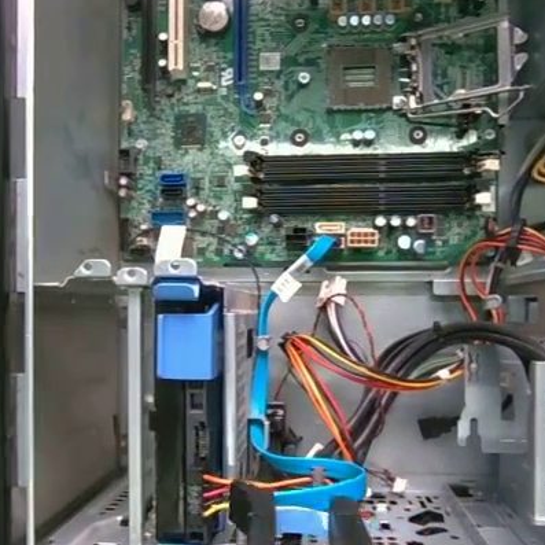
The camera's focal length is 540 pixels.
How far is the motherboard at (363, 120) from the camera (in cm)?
34.4
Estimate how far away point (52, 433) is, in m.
0.27
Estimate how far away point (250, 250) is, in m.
0.35
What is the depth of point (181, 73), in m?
0.35
